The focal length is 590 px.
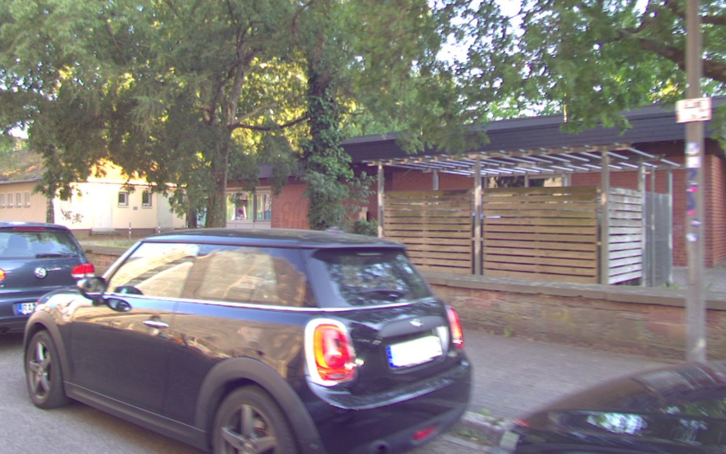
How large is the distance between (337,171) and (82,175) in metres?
6.43

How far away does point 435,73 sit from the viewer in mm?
8891

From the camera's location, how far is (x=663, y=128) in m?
15.0

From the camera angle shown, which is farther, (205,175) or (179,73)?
(205,175)

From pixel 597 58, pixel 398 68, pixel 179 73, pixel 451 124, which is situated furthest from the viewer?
pixel 179 73

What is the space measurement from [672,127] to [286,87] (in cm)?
1383

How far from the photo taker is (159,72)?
10916mm

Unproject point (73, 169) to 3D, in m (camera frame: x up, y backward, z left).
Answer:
(1.39, -14.05, 7.22)

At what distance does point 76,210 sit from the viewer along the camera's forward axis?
31.5 meters

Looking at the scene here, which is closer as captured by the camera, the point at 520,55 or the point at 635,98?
the point at 520,55

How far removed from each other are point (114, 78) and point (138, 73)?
1.79 ft

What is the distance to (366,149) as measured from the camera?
2041 centimetres

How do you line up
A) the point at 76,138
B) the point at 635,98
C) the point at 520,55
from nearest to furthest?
the point at 520,55 < the point at 635,98 < the point at 76,138

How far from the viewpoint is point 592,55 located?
636 centimetres

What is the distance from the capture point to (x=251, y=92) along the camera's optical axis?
2273cm

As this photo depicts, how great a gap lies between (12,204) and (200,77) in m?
29.5

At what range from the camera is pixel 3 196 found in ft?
113

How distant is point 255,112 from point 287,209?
6.24 metres

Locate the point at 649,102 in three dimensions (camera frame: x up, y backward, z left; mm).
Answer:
(1921, -9610, -4506)

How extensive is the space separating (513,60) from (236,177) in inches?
661

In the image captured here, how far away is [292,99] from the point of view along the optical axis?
20642 mm

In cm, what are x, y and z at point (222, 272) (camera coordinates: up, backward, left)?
(-41, -532, 129)
